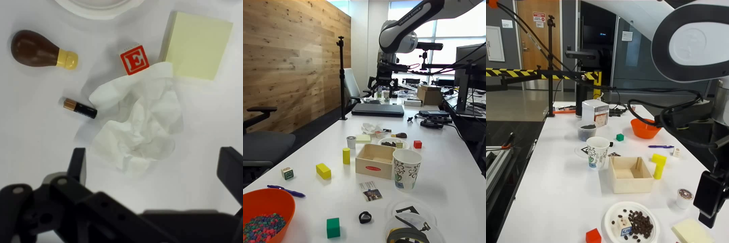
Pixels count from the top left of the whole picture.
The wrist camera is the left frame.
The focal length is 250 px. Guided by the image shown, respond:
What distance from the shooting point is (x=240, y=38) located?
344mm

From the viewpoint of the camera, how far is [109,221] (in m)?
0.082

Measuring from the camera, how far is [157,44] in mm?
332

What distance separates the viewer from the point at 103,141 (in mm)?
377

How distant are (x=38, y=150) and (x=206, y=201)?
31.4 cm

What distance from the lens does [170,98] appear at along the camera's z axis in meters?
0.361

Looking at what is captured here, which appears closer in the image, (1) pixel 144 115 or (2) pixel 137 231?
(2) pixel 137 231

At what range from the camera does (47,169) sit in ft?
1.278

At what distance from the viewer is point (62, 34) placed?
1.023ft

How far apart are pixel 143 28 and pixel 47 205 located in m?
0.271

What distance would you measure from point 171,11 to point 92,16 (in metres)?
0.100

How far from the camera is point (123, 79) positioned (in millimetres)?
327

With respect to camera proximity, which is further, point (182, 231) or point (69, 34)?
point (69, 34)

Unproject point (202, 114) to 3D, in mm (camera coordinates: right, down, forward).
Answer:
(123, -11, 385)

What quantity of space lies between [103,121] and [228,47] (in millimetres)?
201

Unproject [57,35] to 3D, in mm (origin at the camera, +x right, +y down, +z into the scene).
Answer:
(-82, -109, 312)

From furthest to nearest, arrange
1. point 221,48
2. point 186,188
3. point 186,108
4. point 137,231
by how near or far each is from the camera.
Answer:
point 186,188, point 186,108, point 221,48, point 137,231
